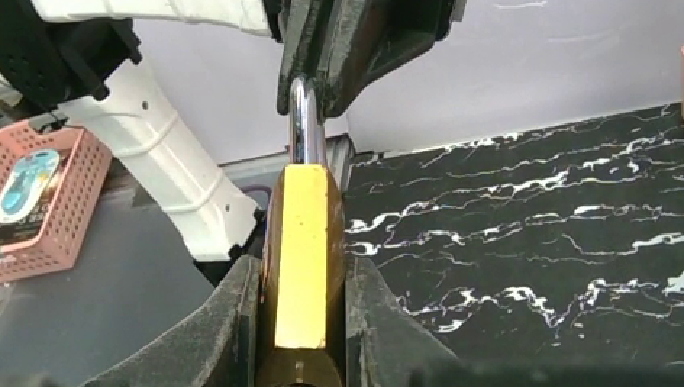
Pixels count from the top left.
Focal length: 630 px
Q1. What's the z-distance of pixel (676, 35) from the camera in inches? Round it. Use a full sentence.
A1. The z-distance from the camera to pixel (676, 35) is 29 inches.

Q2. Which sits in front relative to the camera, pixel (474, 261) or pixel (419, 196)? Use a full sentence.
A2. For pixel (474, 261) versus pixel (419, 196), closer to the camera is pixel (474, 261).

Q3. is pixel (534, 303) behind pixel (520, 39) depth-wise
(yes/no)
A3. no

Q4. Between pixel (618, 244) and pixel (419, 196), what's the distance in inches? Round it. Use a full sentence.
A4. Measured in 3D, the distance from pixel (618, 244) to pixel (419, 196) is 9 inches.

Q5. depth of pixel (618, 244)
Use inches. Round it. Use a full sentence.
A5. Pixel (618, 244) appears at a camera distance of 24 inches.

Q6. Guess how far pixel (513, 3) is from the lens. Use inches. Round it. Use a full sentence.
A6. From the lens, pixel (513, 3) is about 29 inches away.

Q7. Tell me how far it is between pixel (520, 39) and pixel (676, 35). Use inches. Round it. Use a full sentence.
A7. The real-world distance between pixel (520, 39) and pixel (676, 35) is approximately 7 inches.

